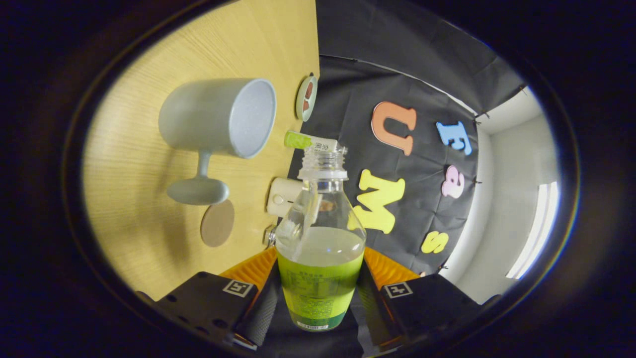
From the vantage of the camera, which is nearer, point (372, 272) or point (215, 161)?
point (372, 272)

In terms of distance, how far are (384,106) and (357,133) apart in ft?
0.863

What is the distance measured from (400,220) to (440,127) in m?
0.746

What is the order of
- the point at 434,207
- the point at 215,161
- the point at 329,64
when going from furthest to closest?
1. the point at 434,207
2. the point at 329,64
3. the point at 215,161

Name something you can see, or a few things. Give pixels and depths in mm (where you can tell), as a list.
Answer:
- round brown coaster [218,222]
- green-and-white packet [302,140]: 476 mm
- grey cup [218,117]
- bottle [320,248]: 87 mm
- small round dish [306,98]

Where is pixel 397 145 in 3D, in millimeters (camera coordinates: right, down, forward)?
(405, -224, 774)

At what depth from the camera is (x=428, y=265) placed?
0.870 metres

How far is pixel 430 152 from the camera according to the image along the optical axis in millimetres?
796

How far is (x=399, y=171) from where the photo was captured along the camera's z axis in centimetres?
79.5

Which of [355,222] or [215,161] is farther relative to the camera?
[215,161]

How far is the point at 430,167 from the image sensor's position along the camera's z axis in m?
0.806

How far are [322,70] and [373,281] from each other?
1.001 m

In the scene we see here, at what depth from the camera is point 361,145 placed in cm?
76.0

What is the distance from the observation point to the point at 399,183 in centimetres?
80.4

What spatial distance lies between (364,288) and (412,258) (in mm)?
1099

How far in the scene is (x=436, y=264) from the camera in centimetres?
87.2

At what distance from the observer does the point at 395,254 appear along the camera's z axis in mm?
838

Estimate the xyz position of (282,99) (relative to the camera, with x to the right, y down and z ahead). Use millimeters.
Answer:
(-117, -279, 403)
